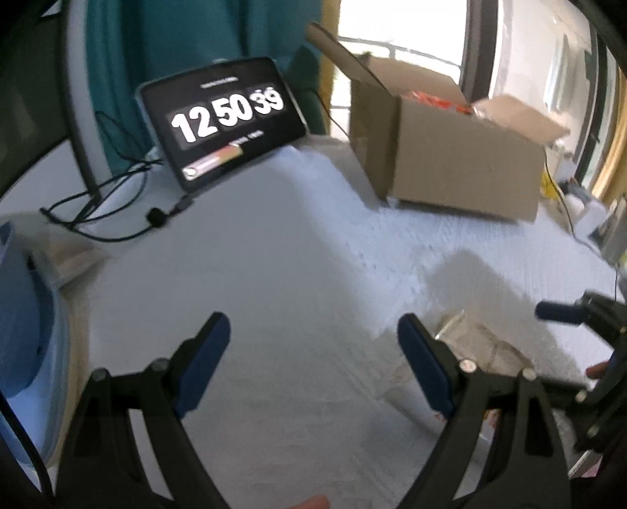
Along the viewing direction, how far away is the surface at <179, 191>? Answer in a sentence. Answer: The camera is separated from the surface at <179, 191> by 26.8 centimetres.
camera to the surface at <232, 195> distance pls
Answer in a sentence. Answer: In this image, the depth of the surface at <232, 195> is roughly 27.5 centimetres.
In this image, which is closer: the surface at <498, 214> or the surface at <261, 117>? Answer in a sentence. Answer: Between the surface at <261, 117> and the surface at <498, 214>, the nearer to the camera turns out to be the surface at <498, 214>.
Depth to the surface at <147, 321>, please. Answer in a sentence. Answer: The distance between the lens and the surface at <147, 321> is 15.5 centimetres.
Please verify whether the lens is less than 35 centimetres from the surface at <326, 110>. Answer: no
What's the distance from my viewpoint to the surface at <241, 77>? Answer in a sentence. Answer: The surface at <241, 77> is at a depth of 28.8 centimetres.
How far is the surface at <179, 191> to the surface at <147, 321>? Answer in a sentence. Answer: A string stretched from the surface at <179, 191> to the surface at <147, 321> would measure 18.0 centimetres.
